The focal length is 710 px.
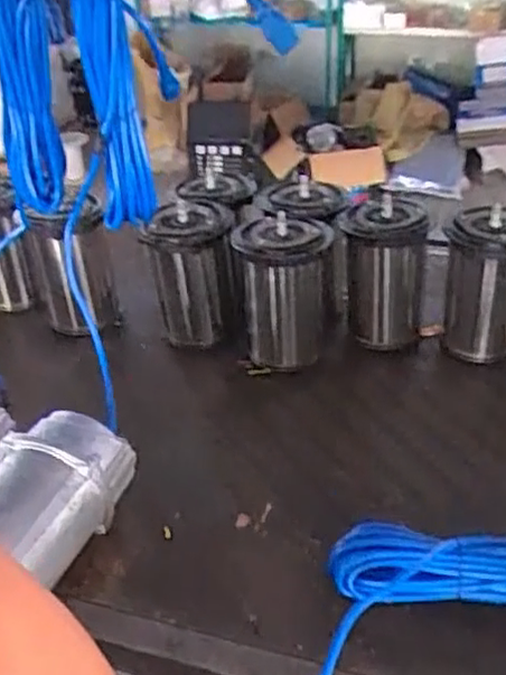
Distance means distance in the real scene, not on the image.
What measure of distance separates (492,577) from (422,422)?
27.7 centimetres

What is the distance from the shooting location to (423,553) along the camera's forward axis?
0.71 m

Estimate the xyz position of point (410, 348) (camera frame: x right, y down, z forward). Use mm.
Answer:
(255, 18, 1148)

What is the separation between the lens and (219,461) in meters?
0.95

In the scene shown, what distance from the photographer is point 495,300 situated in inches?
40.48

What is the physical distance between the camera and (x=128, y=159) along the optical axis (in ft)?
2.67

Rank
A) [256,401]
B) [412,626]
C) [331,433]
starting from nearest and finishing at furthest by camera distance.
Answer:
[412,626] < [331,433] < [256,401]

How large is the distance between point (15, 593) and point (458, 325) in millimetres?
849

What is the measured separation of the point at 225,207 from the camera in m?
1.15

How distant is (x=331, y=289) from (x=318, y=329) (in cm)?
8.5

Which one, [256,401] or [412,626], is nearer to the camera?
[412,626]

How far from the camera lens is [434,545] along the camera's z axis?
2.340 ft

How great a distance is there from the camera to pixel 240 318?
3.649 feet

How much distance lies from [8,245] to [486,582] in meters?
0.89

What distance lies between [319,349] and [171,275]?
0.848 ft

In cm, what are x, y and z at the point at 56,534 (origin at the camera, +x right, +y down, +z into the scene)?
(-20.4, 20.5, 73.8)

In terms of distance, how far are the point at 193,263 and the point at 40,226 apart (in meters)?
0.23

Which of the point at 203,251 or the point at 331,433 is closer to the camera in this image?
the point at 331,433

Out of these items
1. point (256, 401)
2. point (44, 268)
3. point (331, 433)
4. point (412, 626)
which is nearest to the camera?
point (412, 626)

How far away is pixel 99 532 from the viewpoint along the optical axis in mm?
809

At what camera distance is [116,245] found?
134.4 centimetres

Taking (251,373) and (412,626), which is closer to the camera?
(412,626)

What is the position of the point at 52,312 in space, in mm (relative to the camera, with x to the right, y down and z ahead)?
(-353, -42, 1279)
